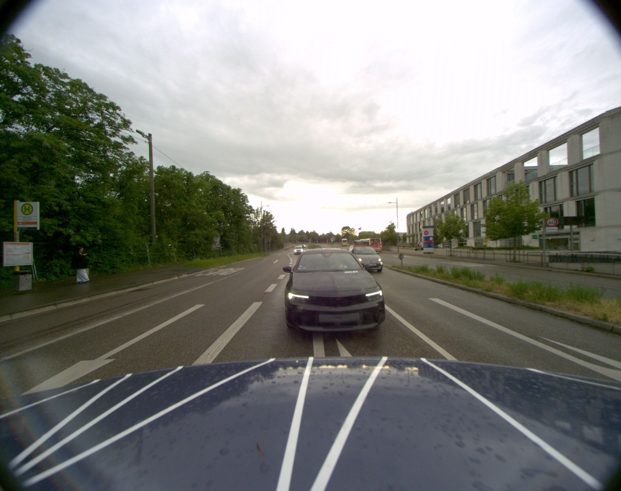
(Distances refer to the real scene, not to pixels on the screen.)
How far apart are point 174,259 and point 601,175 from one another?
4600cm

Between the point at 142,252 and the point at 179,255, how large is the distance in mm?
4920

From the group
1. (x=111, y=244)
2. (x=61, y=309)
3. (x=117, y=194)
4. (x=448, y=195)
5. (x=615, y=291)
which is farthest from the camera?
(x=448, y=195)

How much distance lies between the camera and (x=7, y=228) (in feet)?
26.7

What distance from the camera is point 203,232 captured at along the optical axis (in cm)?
2447

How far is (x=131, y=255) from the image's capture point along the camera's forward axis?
15.3 meters

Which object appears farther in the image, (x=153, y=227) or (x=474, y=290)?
(x=153, y=227)

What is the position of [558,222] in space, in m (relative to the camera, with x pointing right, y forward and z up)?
(17.64, 15.57, 1.82)

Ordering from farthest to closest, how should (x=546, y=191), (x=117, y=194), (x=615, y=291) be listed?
1. (x=546, y=191)
2. (x=117, y=194)
3. (x=615, y=291)

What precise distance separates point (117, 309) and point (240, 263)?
16.8m

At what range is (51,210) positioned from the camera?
34.0 feet

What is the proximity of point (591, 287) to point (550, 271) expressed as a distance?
522cm

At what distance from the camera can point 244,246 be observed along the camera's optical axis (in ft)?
139

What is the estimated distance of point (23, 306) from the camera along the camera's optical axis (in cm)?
669

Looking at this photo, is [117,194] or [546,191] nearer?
[117,194]

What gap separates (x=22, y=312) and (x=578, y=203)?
46760 millimetres

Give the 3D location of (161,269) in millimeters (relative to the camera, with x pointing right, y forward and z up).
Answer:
(-11763, 17051, -1672)

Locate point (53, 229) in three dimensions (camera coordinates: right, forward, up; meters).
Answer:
(-12.79, 10.81, 0.93)

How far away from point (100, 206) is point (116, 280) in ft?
14.9

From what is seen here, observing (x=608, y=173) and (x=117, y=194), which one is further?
(x=608, y=173)

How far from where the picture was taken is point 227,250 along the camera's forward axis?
34.2 metres

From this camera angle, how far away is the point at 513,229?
18.2m

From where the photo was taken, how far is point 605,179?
23811 millimetres
